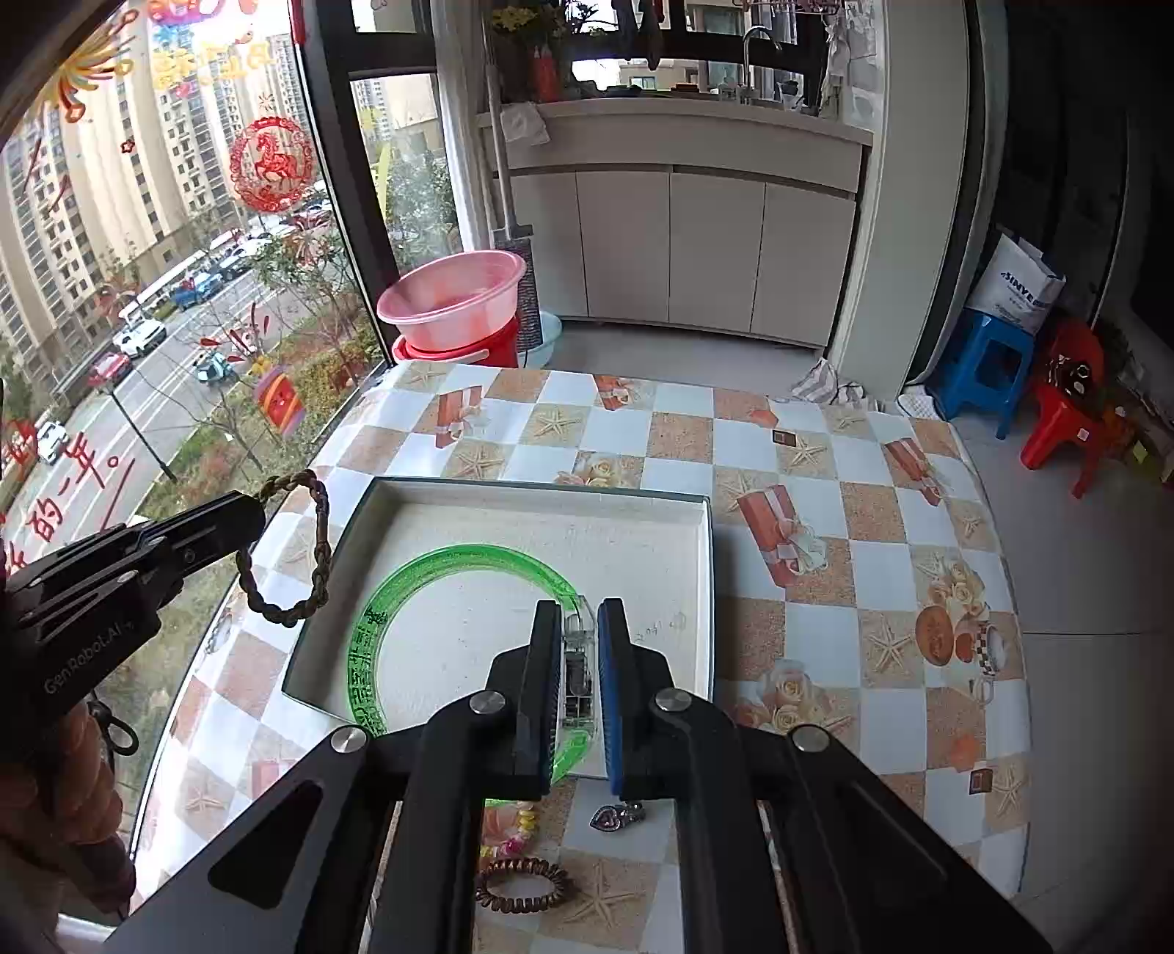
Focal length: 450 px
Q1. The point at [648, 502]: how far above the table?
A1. ~2.4 centimeters

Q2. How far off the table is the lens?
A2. ~30.1 centimeters

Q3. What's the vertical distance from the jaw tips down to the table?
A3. ~17.8 centimeters

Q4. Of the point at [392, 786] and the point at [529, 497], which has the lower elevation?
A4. the point at [529, 497]

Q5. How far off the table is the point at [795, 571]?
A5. ~0.0 centimeters

